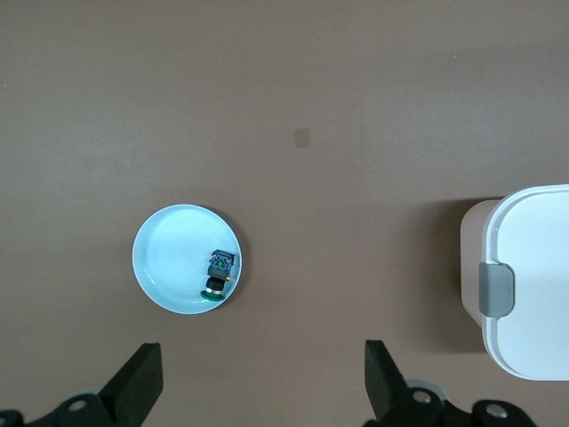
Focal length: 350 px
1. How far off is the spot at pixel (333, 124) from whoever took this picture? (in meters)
0.546 meters.
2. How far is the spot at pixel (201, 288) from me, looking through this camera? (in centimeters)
58.3 centimeters.
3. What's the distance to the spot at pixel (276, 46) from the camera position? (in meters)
0.541 meters.
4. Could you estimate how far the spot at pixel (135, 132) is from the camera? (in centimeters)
56.9 centimeters.
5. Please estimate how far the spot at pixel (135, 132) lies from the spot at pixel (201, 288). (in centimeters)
28.3 centimeters.
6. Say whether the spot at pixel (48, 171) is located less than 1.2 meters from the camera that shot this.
Yes.
